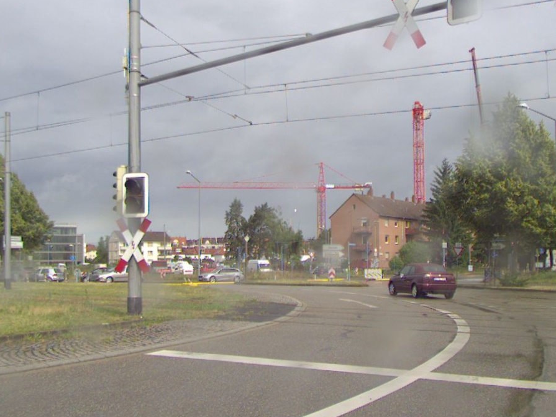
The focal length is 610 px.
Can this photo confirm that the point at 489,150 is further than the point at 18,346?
Yes

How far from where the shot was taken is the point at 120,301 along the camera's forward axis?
59.5 ft

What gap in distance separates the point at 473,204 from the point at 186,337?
35783mm

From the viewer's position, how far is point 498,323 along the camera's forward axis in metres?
13.9

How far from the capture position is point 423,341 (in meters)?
10.6

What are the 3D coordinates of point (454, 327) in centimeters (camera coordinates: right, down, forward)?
(357, 233, 1259)

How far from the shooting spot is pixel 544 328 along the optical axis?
1267 centimetres

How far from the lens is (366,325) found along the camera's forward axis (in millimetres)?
12781

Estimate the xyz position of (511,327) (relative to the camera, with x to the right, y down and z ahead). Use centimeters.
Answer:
(476, 237, 1277)

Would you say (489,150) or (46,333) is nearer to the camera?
(46,333)

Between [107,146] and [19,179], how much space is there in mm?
65306

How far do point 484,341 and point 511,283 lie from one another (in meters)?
28.7

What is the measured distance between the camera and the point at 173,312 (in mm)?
14086

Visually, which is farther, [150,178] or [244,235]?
[244,235]

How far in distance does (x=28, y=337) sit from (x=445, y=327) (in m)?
8.20

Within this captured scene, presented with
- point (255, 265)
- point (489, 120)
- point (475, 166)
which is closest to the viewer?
point (475, 166)

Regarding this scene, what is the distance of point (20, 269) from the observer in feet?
158

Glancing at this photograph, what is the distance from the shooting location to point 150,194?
14011 mm

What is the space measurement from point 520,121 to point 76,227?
3404 cm

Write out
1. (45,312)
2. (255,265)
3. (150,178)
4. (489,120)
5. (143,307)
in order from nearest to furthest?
(45,312), (150,178), (143,307), (489,120), (255,265)

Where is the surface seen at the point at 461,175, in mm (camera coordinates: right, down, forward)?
(12136, -2056, 41643)

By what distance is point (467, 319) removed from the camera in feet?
47.9

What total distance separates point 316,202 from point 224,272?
45.6 ft
